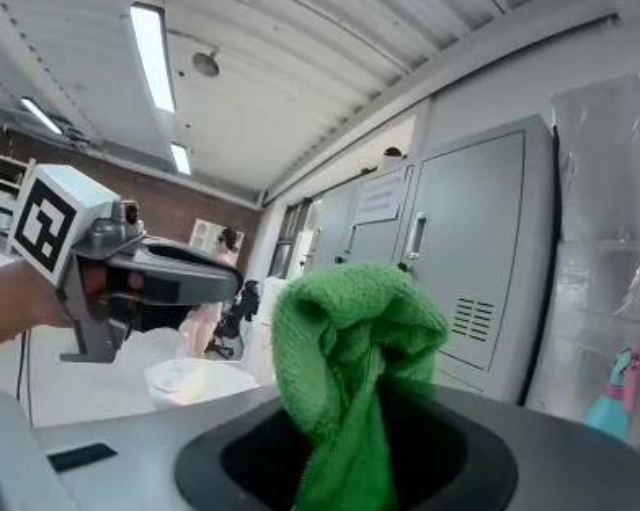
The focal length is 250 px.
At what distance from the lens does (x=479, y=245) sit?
14.90 inches

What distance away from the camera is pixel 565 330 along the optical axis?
0.262 metres

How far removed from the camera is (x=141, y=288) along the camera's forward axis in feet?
0.579

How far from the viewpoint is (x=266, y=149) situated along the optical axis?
10.822ft

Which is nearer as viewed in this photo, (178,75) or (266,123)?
(178,75)

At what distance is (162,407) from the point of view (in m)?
1.009

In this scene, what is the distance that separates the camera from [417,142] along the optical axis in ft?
4.367

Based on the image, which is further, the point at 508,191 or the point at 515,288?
the point at 508,191

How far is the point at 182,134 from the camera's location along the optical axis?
342.4cm

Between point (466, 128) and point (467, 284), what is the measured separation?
3.404ft

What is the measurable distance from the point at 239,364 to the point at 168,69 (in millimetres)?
2545

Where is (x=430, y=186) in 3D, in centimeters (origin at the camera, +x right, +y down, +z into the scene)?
(25.5, -16.2, 52.9)

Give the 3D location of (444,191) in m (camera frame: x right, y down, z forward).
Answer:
(0.267, -0.140, 0.482)

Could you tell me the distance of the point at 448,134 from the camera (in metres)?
1.117

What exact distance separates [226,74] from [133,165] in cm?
373.9

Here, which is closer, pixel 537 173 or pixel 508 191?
pixel 537 173

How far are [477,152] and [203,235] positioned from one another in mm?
5250

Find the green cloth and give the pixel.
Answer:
(350, 351)
